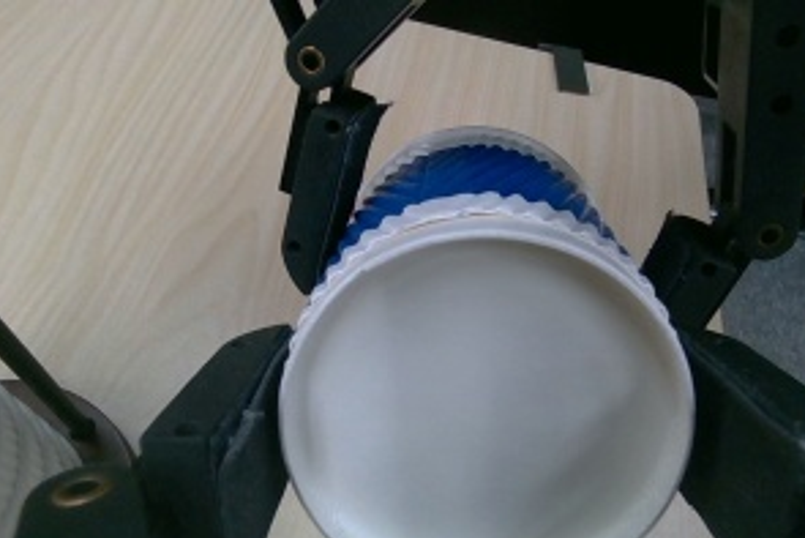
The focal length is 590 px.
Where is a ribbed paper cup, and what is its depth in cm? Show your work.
Location: (487, 394)
Edges: (300, 492), (637, 270)
Span in pixels = √((637 − 300)² + (492 − 270)²) = 404 px
Physical span ≈ 5.7 cm
Depth = focal length × physical span ÷ span in pixels = 590 × 5.7 ÷ 404 = 8.3 cm
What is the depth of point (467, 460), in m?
0.087
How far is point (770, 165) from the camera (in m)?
0.101
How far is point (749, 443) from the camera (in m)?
0.073
